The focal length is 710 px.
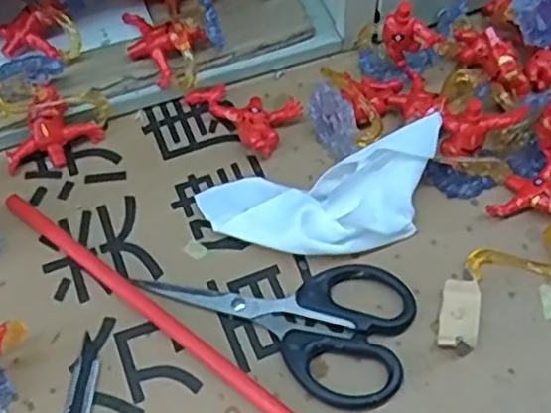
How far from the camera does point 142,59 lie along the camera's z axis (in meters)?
0.392

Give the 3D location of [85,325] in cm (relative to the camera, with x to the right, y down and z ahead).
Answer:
(-8.6, 5.4, 32.7)

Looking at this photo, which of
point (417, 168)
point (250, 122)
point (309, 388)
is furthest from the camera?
point (250, 122)

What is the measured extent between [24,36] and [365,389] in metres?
0.254

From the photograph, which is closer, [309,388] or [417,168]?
[309,388]

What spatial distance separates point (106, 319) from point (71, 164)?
92 mm

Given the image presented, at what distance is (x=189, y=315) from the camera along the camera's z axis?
0.325 metres

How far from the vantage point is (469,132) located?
336mm

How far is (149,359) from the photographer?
1.042ft

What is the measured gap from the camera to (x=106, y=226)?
0.357m

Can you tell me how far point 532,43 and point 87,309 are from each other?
0.273 meters

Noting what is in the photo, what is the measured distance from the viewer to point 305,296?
323 mm

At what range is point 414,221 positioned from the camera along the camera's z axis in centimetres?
34.6

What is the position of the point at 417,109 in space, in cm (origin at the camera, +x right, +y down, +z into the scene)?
(7.4, -5.1, 37.1)

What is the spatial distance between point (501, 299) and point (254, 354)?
11.7 centimetres

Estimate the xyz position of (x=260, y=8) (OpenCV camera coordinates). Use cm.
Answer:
(-0.9, -11.5, 41.5)

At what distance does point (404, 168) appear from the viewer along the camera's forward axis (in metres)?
0.333

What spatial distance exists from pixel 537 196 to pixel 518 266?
0.119 ft

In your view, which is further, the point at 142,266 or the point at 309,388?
the point at 142,266

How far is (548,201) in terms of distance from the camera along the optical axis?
340mm

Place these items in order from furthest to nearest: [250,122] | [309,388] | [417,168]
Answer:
[250,122] → [417,168] → [309,388]

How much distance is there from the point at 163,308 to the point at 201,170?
8.1cm
